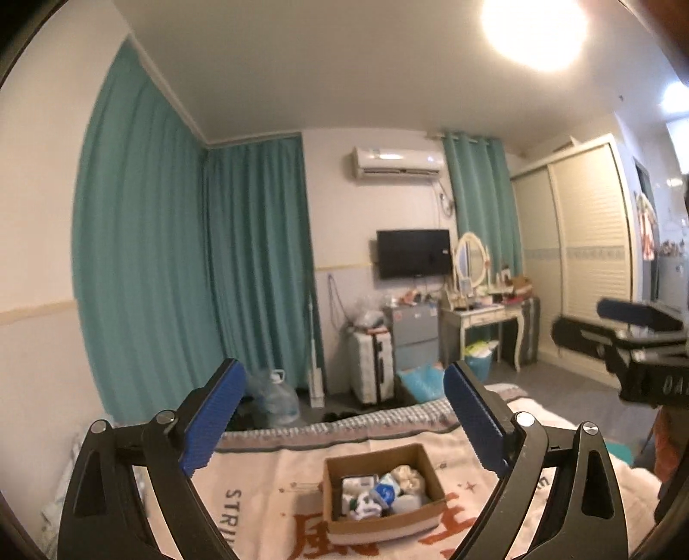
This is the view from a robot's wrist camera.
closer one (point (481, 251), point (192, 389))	point (192, 389)
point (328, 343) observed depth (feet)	8
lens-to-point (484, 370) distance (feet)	7
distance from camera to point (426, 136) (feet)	8
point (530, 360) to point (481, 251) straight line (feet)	4
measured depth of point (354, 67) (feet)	4
